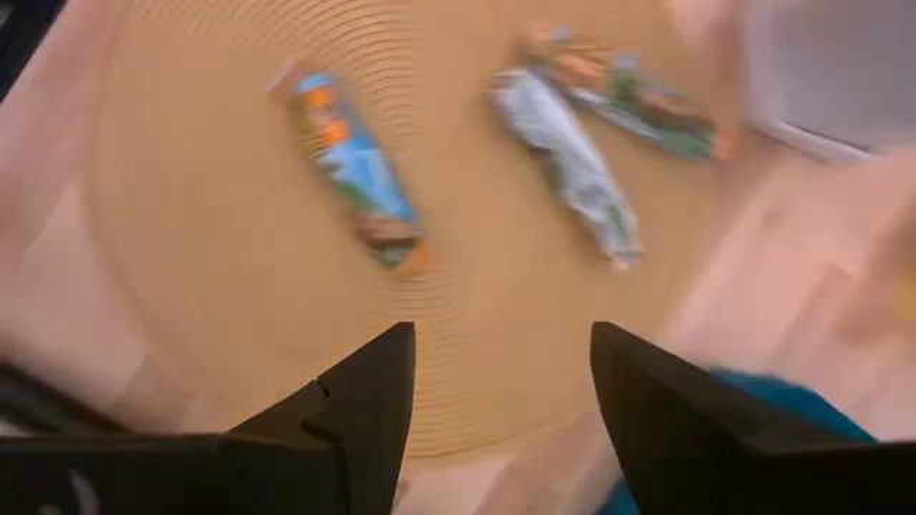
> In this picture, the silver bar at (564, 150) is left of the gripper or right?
right
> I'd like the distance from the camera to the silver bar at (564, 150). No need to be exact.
0.25m
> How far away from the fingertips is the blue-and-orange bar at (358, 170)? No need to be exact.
0.17m
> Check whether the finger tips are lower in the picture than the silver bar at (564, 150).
yes
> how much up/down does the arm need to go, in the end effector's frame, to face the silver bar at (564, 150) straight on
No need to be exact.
up by 0.02m
